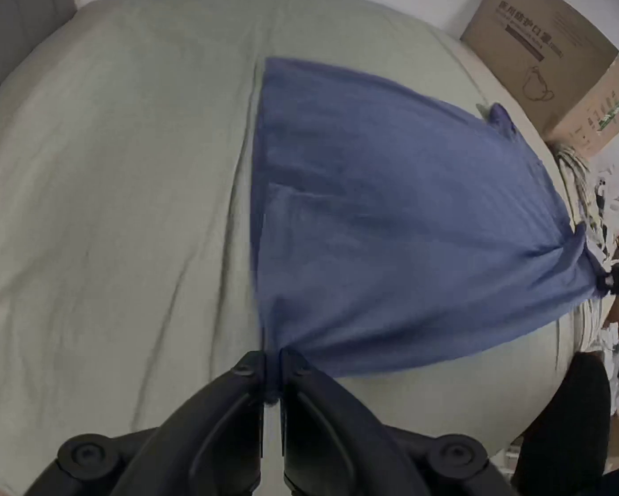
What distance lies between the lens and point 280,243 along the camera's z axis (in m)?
0.182

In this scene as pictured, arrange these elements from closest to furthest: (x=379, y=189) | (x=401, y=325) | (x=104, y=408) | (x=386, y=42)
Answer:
(x=104, y=408)
(x=401, y=325)
(x=379, y=189)
(x=386, y=42)

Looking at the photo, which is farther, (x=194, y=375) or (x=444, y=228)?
(x=444, y=228)

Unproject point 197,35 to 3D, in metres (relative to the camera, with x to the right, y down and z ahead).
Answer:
(-0.158, -0.332, 0.270)

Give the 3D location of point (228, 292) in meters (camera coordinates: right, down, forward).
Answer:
(-0.054, 0.030, 0.161)

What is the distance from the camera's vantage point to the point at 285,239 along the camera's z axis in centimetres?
18.3

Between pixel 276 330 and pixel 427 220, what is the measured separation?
17.4 cm

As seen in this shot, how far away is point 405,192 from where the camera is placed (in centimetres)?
23.3

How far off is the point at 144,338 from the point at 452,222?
0.961 feet

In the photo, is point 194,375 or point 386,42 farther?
point 386,42

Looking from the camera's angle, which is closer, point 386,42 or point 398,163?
point 398,163

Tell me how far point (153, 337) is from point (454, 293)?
0.826ft

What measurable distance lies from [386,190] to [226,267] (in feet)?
0.514

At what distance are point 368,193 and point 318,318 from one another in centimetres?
11.8

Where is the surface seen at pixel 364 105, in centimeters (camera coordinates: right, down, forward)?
(7.0, -16.8, 26.9)

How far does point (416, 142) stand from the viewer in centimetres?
26.8

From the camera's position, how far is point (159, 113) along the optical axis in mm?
198

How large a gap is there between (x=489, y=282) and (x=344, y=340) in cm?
18.7

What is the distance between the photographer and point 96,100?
0.187 metres

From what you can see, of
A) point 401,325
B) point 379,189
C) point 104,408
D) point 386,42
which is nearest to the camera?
point 104,408

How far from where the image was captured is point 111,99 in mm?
192

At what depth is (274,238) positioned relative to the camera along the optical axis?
18.2 cm

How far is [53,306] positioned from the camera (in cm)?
11.6
